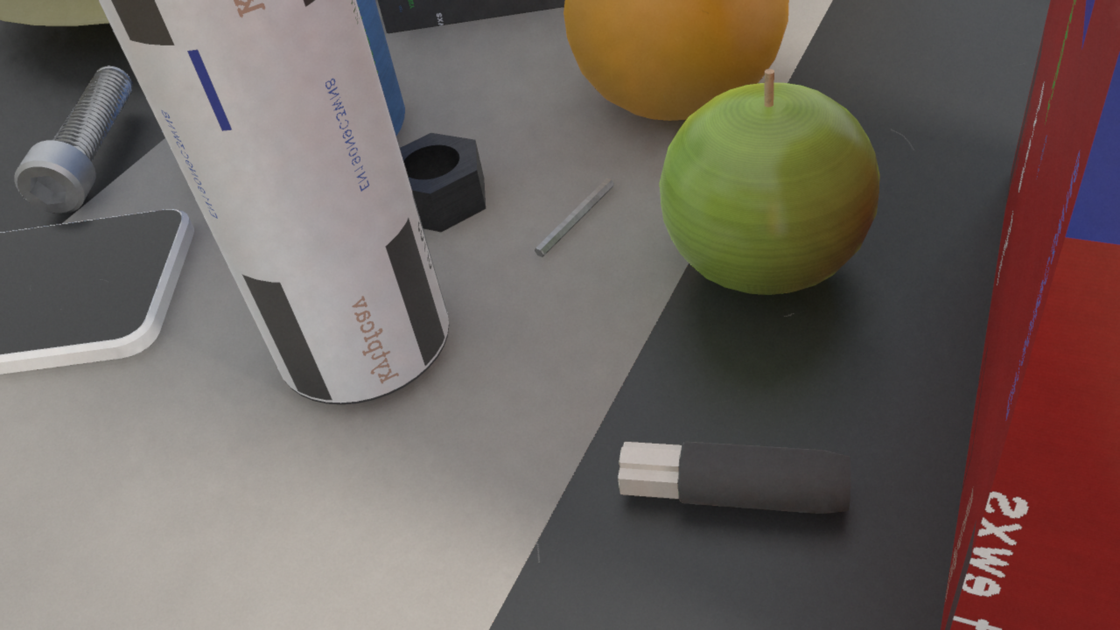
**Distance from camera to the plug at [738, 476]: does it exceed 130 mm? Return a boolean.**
true

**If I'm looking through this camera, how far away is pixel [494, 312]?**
The photo places pixel [494, 312] at a depth of 305 mm.

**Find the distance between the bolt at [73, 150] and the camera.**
The depth of the bolt at [73, 150] is 370 mm.

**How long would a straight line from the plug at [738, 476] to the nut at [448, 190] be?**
The direct distance between the plug at [738, 476] and the nut at [448, 190] works out to 148 mm.

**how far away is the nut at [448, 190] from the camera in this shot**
Relative to the camera, the nut at [448, 190] sits at a depth of 330 mm.

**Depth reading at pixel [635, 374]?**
From the viewpoint of this photo, pixel [635, 374] is 280 mm away.

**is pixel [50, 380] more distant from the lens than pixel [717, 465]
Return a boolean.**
true

